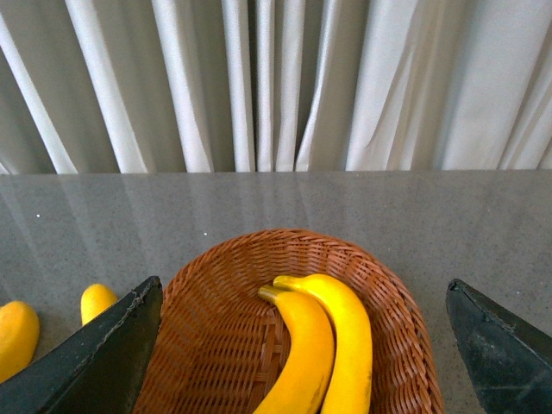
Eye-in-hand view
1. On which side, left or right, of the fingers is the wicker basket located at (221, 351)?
left
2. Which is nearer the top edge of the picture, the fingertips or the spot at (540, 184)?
the spot at (540, 184)
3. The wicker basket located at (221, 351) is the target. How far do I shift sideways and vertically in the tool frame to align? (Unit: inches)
2.4 inches to the left and 8.4 inches down
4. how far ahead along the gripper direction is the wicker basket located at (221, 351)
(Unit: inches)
roughly 5.6 inches
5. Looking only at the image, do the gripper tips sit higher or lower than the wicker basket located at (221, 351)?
higher
